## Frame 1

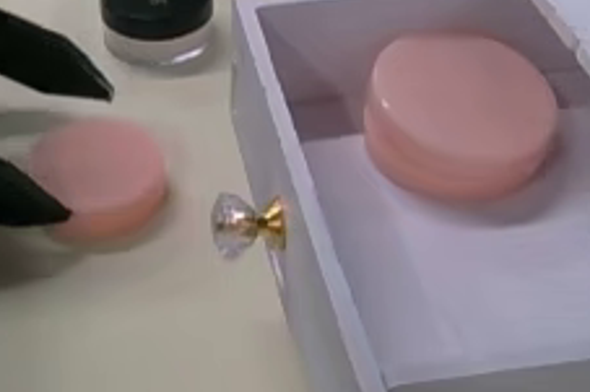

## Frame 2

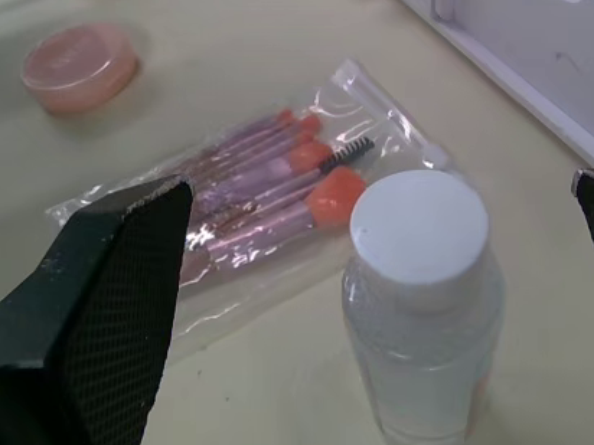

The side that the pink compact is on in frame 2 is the left.
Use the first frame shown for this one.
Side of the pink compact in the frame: right.
